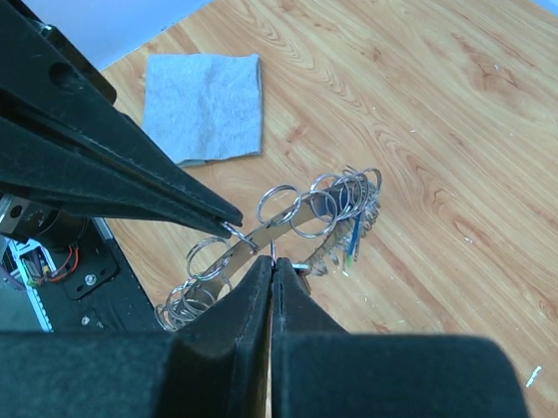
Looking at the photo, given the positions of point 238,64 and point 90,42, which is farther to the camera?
point 90,42

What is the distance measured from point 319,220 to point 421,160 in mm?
158

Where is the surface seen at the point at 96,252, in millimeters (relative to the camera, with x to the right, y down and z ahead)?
(-242, 58, 518)

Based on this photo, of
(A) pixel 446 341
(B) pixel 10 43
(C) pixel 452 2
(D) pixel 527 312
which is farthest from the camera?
(C) pixel 452 2

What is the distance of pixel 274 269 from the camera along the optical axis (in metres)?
0.129

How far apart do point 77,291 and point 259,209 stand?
0.256m

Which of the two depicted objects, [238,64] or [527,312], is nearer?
[527,312]

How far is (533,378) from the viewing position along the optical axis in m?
0.388

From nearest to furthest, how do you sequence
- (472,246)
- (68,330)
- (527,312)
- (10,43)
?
(10,43)
(527,312)
(472,246)
(68,330)

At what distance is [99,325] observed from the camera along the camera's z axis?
1.569 ft

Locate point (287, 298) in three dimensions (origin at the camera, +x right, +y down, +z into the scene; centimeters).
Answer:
(0.2, 2.3, 9.9)

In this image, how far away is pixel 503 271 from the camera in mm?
434

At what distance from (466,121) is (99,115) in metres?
0.511

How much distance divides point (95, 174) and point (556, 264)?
1.599 feet

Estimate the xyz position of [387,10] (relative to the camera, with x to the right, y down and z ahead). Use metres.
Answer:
(0.175, -0.320, 0.621)

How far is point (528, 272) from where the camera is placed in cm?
43.0

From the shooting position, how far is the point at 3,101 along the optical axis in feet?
0.368

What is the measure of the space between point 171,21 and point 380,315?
64.9cm

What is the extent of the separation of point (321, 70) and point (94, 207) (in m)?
0.495

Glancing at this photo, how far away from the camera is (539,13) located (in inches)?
22.56

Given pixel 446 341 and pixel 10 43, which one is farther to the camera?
pixel 10 43

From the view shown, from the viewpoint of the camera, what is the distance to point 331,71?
23.15 inches

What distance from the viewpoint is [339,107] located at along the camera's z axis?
0.560 metres
